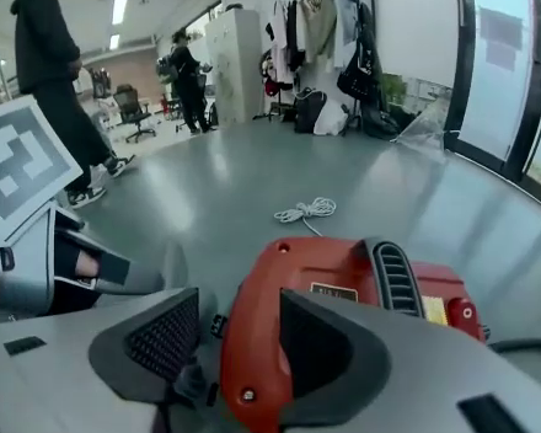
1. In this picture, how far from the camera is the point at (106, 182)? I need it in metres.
The camera is 1.111 metres from the point at (106, 182).
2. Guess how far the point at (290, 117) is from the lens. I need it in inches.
About 85.3 inches from the camera.
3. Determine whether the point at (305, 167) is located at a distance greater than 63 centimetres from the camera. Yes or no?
Yes
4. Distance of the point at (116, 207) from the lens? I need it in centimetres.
Somewhere near 87.7 centimetres.
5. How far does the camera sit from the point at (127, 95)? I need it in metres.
Looks like 2.566 metres.
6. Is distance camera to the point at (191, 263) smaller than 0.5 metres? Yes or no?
No
